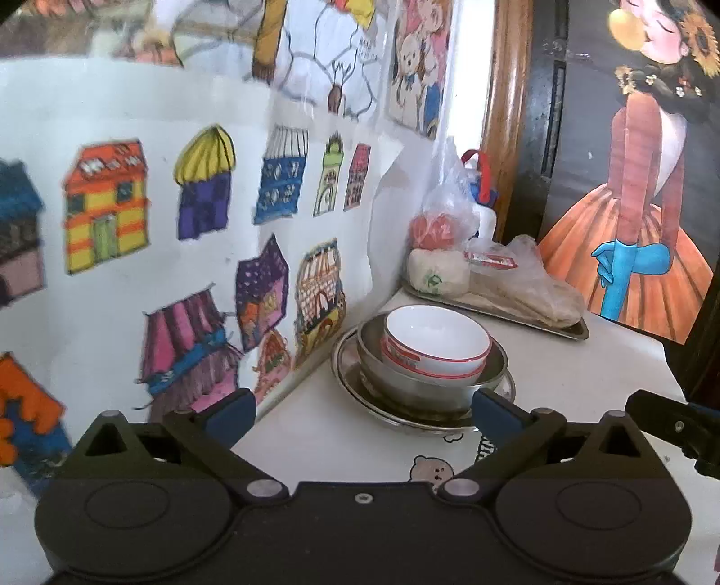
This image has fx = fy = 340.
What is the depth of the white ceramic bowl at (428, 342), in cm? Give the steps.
Physical size ≈ 8.1 cm
Edges: (384, 334), (487, 354)
Apparent size = sqrt((487 - 384)^2 + (354 - 334)^2) = 105 px
Distance = focal length * physical size / apparent size = 340 * 8.1 / 105 = 26.2 cm
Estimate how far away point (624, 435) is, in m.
0.071
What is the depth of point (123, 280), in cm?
11.6
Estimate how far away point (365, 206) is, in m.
0.334
